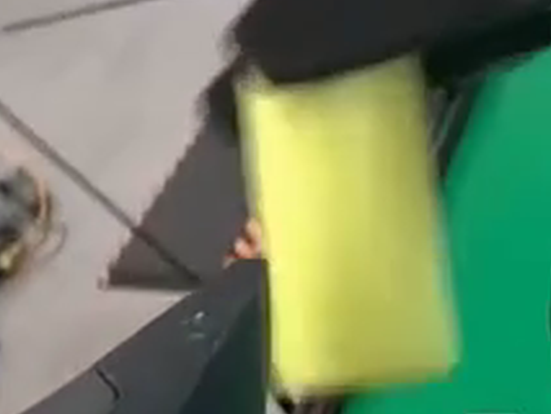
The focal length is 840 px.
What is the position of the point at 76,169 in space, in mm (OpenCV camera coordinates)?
(-698, -137, 3040)

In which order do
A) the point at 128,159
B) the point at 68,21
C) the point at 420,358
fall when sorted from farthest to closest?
the point at 68,21, the point at 128,159, the point at 420,358

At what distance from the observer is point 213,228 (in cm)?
233.8

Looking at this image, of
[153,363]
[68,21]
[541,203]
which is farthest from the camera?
[68,21]

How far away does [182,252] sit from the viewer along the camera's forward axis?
92.49 inches

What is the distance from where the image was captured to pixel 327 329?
4.90 inches

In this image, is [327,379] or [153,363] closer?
[153,363]

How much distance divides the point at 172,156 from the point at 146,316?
66.8cm

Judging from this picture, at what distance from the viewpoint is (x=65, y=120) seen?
338.4cm

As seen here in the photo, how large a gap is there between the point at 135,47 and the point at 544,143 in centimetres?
312.9

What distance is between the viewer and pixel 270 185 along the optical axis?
0.127m

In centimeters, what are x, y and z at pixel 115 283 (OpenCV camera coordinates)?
(-44.6, 21.2, 243.5)

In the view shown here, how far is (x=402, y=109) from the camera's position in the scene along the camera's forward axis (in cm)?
12.4

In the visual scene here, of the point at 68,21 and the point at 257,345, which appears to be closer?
the point at 257,345

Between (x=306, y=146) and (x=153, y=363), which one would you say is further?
(x=306, y=146)

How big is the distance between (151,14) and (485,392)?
3442mm

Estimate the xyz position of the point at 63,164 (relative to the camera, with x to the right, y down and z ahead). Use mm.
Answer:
(-737, -154, 3017)

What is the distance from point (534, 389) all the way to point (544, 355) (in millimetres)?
21

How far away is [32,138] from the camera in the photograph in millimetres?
3377

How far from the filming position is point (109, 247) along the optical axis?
8.482 ft

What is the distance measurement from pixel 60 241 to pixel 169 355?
109.39 inches

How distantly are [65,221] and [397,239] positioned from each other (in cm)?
281.4

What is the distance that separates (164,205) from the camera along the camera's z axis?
8.415 feet
